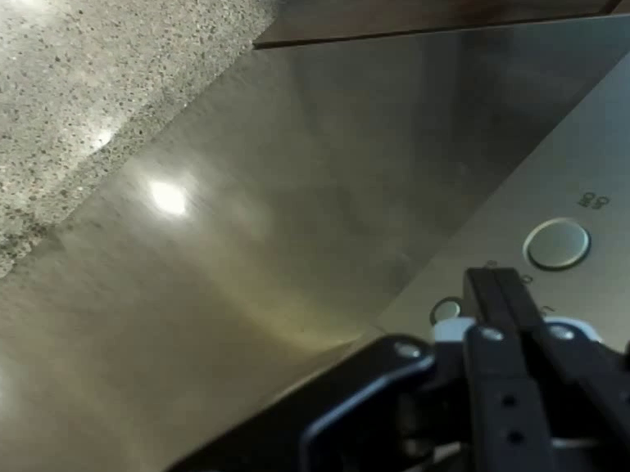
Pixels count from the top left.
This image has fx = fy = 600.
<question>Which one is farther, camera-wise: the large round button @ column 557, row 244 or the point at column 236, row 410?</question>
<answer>point at column 236, row 410</answer>
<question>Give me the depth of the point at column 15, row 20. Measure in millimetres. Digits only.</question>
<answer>775</answer>
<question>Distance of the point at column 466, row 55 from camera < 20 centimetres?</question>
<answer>No</answer>
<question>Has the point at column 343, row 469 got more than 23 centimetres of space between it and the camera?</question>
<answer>No</answer>
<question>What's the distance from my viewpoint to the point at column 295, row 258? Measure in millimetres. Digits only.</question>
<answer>345</answer>
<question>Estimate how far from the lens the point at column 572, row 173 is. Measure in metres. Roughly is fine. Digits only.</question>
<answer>0.22</answer>
